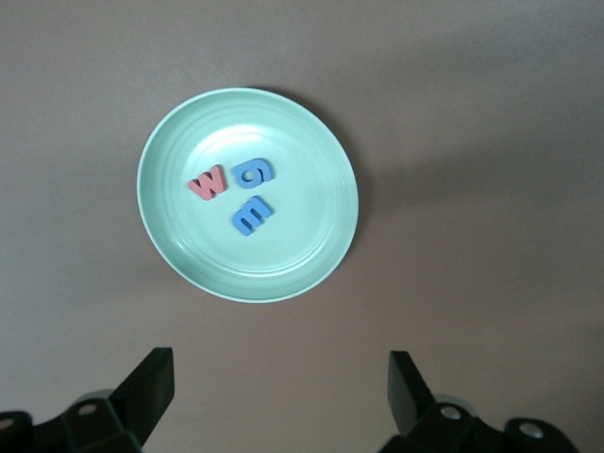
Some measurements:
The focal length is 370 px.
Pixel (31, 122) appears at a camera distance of 34.0 cm.
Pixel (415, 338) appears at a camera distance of 39.2 cm.
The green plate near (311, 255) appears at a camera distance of 35.3 cm.
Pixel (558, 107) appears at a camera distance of 29.5 cm.
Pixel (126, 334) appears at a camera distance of 42.8 cm.
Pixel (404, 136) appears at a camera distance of 31.4 cm.
